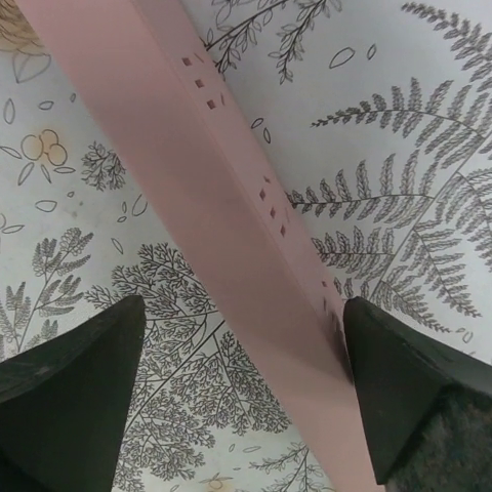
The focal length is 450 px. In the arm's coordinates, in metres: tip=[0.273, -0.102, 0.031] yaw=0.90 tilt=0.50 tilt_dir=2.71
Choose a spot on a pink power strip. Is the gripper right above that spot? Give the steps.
Pink power strip: pixel (125, 45)
Spot straight below the gripper: (243, 305)
Gap right in the image ≈ -0.024 m
Gap up in the image ≈ 0.079 m
Image right, in the arm's axes = (cos(yaw), sin(yaw)) = (cos(0.90), sin(0.90)) = (0.622, 0.783)
Image up, in the arm's axes = (-sin(yaw), cos(yaw)) = (-0.783, 0.622)
Move = gap right × image right + gap up × image up = -0.024 × (0.622, 0.783) + 0.079 × (-0.783, 0.622) = (-0.077, 0.030) m
New position = tip + move = (0.273, -0.102) + (-0.077, 0.030) = (0.196, -0.072) m
Length of the move = √((-0.077)² + 0.030²) = 0.083 m
Lined up (within 0.02 m)? 0.083 ≥ 0.02, so no
